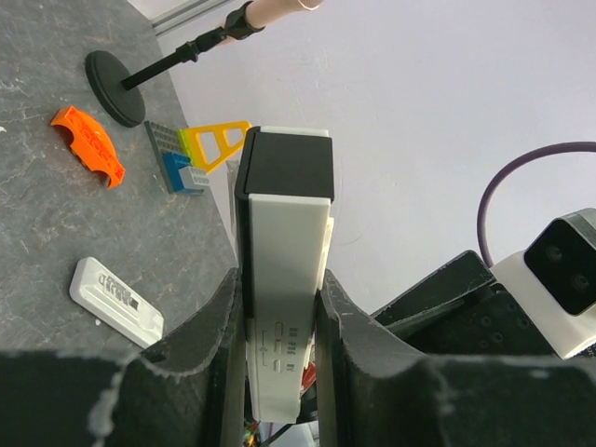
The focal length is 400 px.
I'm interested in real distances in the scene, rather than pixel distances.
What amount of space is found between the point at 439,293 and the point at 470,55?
77.5cm

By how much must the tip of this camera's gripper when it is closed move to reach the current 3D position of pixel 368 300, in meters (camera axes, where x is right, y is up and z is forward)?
(0.158, -0.148, 0.730)

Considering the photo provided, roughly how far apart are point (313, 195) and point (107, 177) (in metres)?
0.473

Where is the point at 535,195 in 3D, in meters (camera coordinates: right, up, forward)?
(0.483, 0.058, 0.822)

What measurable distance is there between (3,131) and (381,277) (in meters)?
0.712

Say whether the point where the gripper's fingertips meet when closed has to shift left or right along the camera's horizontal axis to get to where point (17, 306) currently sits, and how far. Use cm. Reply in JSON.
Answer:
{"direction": "left", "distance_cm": 22.1}

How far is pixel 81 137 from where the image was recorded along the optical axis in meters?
0.437

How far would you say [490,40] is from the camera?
821mm

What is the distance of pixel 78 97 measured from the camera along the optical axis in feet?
1.638

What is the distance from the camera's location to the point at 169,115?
2.541 ft

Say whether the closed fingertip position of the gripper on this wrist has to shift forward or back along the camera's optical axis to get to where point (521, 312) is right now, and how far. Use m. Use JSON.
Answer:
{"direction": "forward", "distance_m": 0.064}

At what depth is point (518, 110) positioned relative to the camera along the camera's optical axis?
820mm

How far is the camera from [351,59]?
0.866 metres

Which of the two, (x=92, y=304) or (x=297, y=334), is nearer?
(x=297, y=334)

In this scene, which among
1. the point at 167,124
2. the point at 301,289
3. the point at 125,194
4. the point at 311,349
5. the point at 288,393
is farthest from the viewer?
the point at 167,124

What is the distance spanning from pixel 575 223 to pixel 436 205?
0.667 meters

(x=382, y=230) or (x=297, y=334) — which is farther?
(x=382, y=230)

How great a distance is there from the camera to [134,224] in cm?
52.3

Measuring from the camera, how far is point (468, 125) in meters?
0.835

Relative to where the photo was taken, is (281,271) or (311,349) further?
(311,349)

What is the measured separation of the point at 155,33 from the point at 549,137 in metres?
0.882

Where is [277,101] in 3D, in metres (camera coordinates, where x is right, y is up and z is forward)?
(-0.048, 0.271, 0.892)

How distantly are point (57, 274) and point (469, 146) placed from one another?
2.542ft

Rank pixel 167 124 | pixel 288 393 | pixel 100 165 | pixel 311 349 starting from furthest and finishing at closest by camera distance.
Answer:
pixel 167 124, pixel 100 165, pixel 288 393, pixel 311 349

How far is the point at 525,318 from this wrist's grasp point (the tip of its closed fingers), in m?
0.142

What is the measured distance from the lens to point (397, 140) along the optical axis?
0.858 meters

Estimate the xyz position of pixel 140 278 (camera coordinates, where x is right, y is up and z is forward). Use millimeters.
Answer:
(-197, -69, 493)
